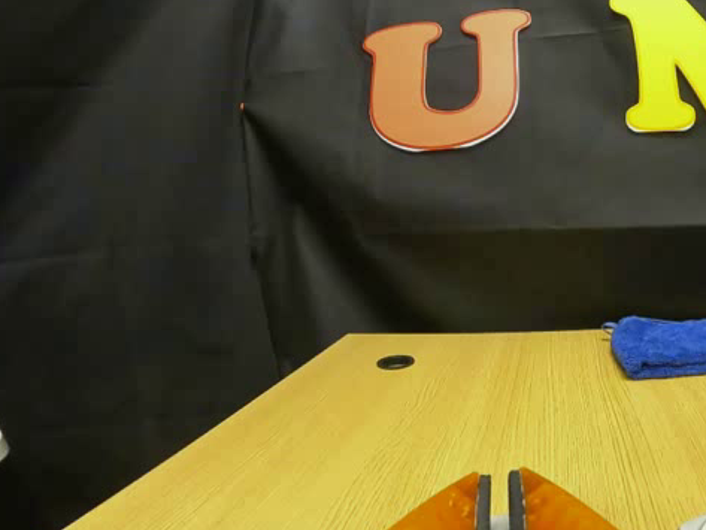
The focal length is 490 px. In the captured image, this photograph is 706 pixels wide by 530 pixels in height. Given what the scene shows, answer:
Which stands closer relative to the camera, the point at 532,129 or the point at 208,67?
the point at 532,129

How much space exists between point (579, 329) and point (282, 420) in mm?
486

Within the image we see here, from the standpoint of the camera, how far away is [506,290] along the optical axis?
73.3 centimetres

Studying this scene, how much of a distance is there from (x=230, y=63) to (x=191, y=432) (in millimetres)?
796

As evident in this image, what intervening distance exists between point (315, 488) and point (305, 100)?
30.29 inches

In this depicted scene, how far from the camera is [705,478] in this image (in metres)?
0.25

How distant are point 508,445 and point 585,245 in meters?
0.42

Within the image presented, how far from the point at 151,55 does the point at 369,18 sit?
42.9 cm

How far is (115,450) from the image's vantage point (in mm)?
707

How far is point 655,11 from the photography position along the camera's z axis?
1.811 feet

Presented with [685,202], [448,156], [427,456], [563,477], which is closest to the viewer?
[563,477]

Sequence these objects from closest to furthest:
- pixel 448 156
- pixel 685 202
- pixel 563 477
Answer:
pixel 563 477 → pixel 685 202 → pixel 448 156

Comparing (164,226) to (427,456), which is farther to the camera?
(164,226)

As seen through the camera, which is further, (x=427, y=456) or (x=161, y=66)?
(x=161, y=66)

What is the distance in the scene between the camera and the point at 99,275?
2.334ft

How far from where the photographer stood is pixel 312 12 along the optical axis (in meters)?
0.88

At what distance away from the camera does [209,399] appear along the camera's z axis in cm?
83.9

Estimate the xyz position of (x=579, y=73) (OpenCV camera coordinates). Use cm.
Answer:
(33.8, -35.5, 64.2)

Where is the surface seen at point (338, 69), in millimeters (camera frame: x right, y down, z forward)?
(-52, -422, 857)

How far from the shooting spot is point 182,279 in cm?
82.1

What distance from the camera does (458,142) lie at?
0.75 m

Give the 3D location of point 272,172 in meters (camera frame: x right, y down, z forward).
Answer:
(-0.167, -0.203, 0.926)

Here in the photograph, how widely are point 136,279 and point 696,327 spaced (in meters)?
0.86
